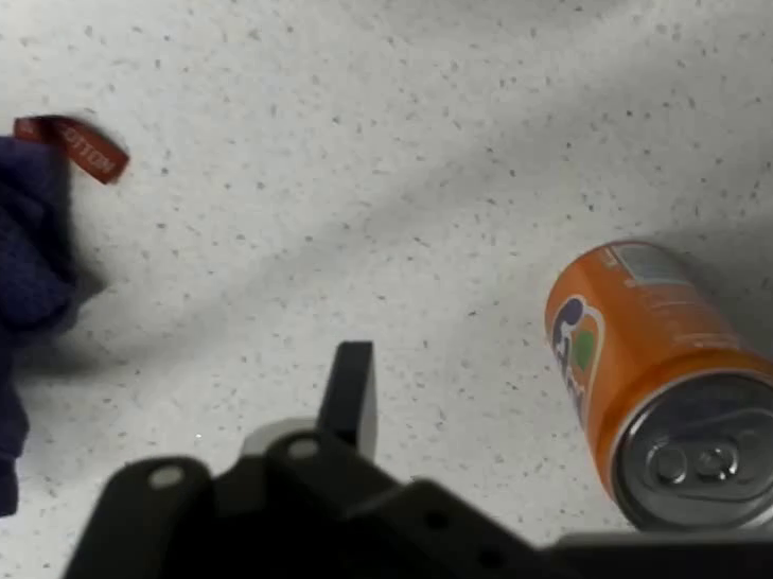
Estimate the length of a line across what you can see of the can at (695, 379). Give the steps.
Physical size: about 5.0 cm
Endpoints: (580, 423), (760, 355)
Size in the image = sqrt((760 - 580)^2 + (423 - 355)^2) = 192 px
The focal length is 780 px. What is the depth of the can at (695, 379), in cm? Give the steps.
Distance from the camera = focal length * physical size / size in the image = 780 * 5.0 / 192 = 20.3 cm
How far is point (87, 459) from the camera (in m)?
0.309
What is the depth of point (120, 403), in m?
0.301
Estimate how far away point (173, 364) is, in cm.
29.6
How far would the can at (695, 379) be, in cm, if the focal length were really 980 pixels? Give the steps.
Distance from the camera = focal length * physical size / size in the image = 980 * 5.0 / 192 = 25.5 cm
